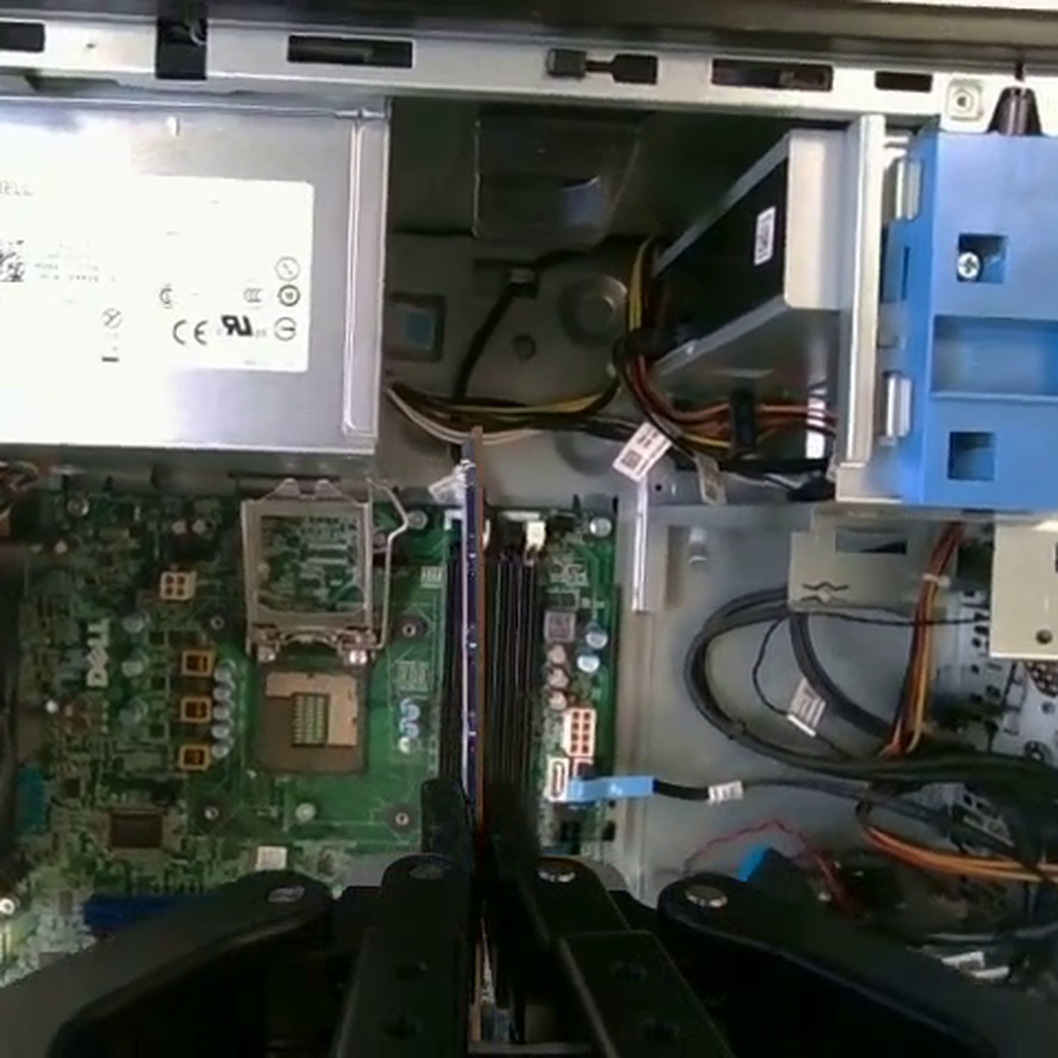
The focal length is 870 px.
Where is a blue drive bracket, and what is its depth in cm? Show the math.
Location: (992, 258)
Edge pixels: (983, 507), (997, 135)
Span in pixels = sqrt((997 - 983)**2 + (507 - 135)**2) = 372 px
Real span ~ 8.1 cm
Distance from the camera = focal length * real span / span in pixels = 870 * 8.1 / 372 = 18.9 cm
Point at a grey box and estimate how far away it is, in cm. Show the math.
Location: (135, 274)
Edge pixels: (88, 443), (100, 97)
Span in pixels = sqrt((100 - 88)**2 + (443 - 97)**2) = 346 px
Real span ~ 7.8 cm
Distance from the camera = focal length * real span / span in pixels = 870 * 7.8 / 346 = 19.6 cm
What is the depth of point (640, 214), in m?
0.295
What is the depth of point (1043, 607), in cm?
19.9
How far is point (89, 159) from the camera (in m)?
0.194
